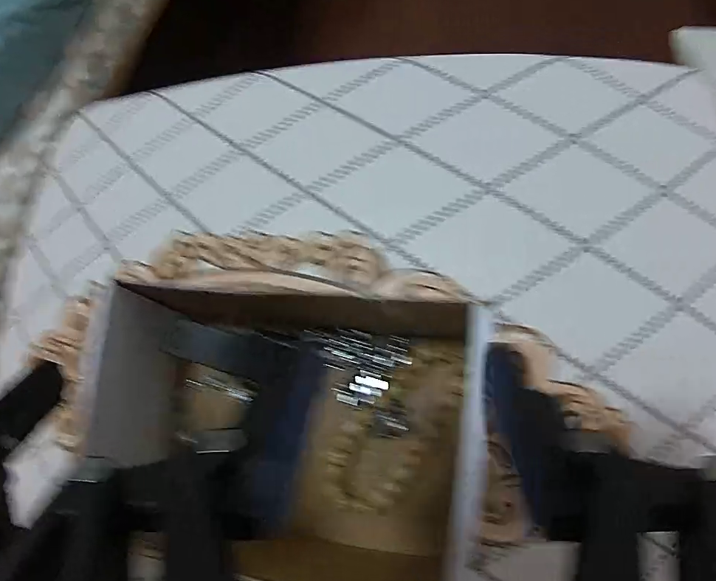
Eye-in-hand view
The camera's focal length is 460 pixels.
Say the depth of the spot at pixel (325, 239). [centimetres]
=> The camera is 25.8 cm from the spot at pixel (325, 239).
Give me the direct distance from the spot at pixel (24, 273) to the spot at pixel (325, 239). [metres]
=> approx 0.285 m
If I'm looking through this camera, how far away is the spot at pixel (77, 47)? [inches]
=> It's roughly 16.0 in from the lens.
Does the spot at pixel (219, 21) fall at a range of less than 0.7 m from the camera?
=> No
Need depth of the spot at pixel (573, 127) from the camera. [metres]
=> 0.238 m from the camera.
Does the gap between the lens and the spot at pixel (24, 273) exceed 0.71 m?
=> No
